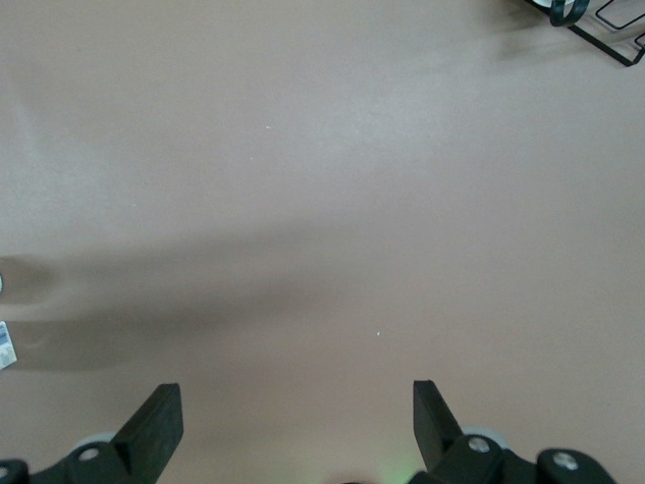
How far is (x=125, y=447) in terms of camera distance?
113 mm

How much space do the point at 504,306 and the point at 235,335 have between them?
1.468 ft

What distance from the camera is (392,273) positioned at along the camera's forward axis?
634 millimetres

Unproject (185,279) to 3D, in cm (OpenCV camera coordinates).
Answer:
(-22.2, 6.1, 64.1)

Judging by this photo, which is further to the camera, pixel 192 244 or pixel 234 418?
pixel 234 418

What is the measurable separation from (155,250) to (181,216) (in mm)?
72

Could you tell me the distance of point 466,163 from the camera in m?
0.599

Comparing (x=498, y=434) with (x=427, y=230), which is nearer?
(x=427, y=230)

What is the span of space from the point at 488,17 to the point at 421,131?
18.2 cm

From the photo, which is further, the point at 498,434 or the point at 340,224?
the point at 498,434

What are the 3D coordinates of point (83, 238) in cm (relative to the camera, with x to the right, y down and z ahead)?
(-38.3, -0.5, 62.9)

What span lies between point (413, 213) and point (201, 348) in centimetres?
41.5

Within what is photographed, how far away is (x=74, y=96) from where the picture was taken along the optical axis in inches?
23.10

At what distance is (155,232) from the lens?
2.054ft

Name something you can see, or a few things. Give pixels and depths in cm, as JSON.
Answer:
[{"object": "rack", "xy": [608, 19], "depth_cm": 55.3}]

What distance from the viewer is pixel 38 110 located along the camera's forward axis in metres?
0.591

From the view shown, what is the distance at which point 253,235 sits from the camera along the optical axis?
2.051ft

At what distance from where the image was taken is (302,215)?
61.7 centimetres
